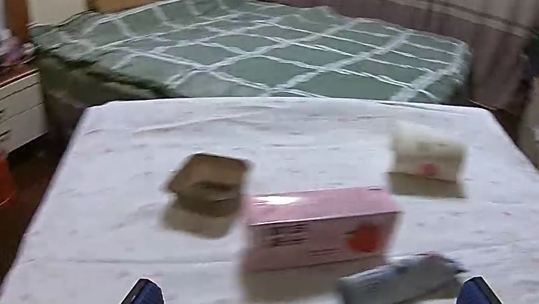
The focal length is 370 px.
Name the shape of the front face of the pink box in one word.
Rectangular

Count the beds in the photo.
There is one bed.

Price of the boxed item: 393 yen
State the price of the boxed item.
The boxed item costs 393 yen.

Please tell me the depth of the green checked bed at (249, 51) as seen from the camera.
About 147.0 centimeters

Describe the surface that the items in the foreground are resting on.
They are resting on a table covered with a white patterned cloth.

